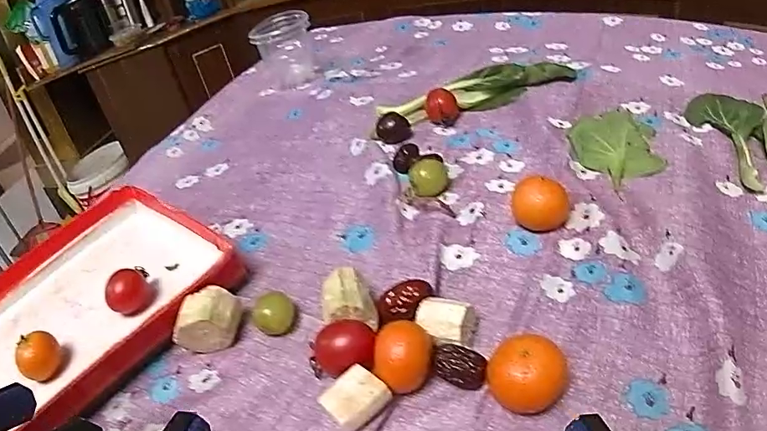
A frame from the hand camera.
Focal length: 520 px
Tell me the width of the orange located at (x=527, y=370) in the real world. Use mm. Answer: 36
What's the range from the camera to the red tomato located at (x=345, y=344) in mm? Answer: 249
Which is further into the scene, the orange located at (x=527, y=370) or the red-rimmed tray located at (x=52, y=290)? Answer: red-rimmed tray
